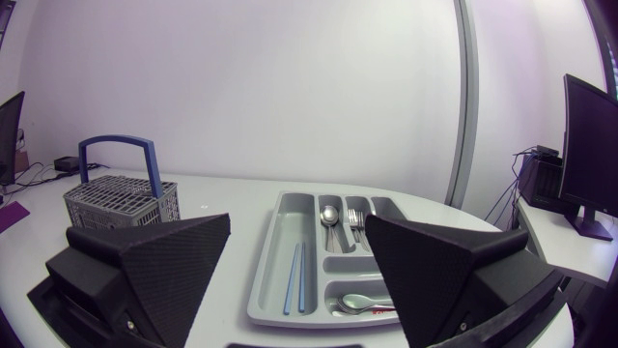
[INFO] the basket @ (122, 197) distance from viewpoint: 0.266 metres
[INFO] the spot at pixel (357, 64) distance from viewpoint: 0.733 metres
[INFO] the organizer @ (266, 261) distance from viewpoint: 0.290 metres
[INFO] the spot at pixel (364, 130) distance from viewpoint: 0.789 metres
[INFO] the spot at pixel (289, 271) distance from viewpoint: 0.329 metres
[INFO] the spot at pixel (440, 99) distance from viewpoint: 0.761 metres
